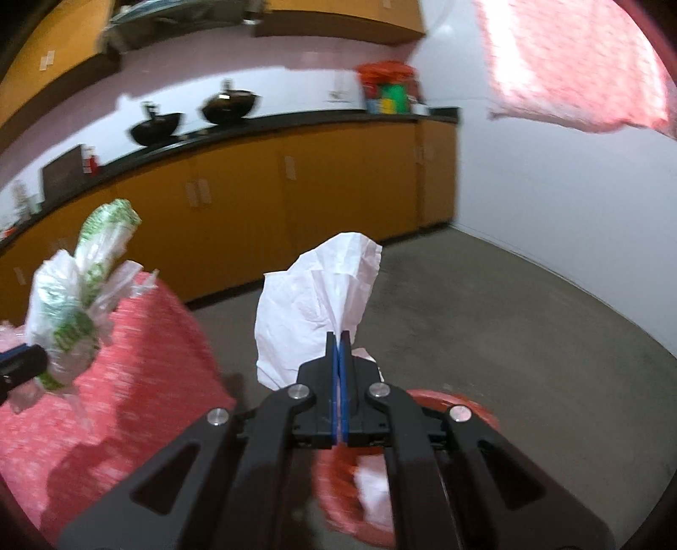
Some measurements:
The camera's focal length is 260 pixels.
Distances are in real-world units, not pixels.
### How much is the distance from pixel (x=187, y=139) to pixel (x=216, y=333)?
Roughly 83.5 centimeters.

### distance camera pixel (x=212, y=102)
Close to 94.0 centimeters.

### Would you say pixel (x=316, y=348) lies more than 10 centimeters from where the camera is? (yes/no)
yes

